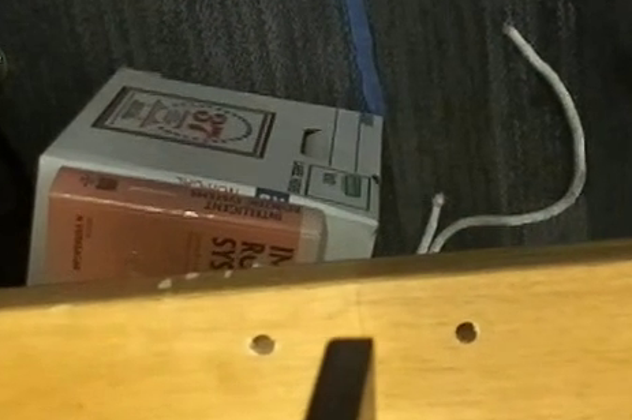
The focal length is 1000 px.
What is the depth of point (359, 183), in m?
1.063
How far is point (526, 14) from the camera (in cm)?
120.0
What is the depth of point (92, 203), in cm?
94.3
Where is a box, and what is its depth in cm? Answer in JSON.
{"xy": [165, 131], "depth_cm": 105.0}
